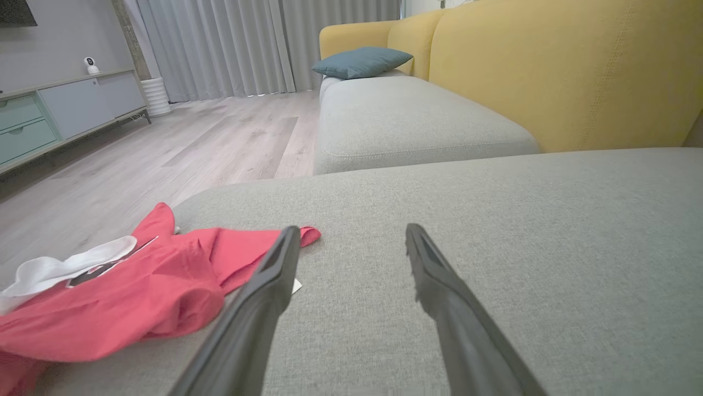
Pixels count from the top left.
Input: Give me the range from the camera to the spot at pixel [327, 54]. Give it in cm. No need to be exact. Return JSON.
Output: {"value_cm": 258}
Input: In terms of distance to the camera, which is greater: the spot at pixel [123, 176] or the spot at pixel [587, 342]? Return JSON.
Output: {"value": "spot at pixel [123, 176]"}
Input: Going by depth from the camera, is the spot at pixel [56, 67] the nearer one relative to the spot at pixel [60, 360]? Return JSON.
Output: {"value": false}
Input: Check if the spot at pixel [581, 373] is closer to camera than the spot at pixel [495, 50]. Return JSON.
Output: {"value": true}
